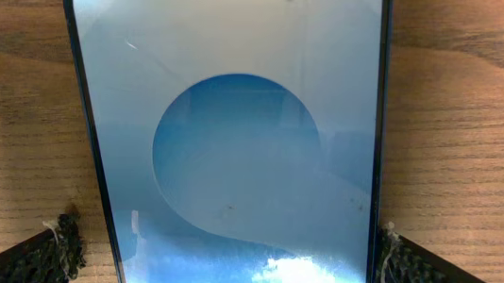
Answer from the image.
Query: From fingertips to the phone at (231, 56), what's the distance?
Result: 5.7 cm
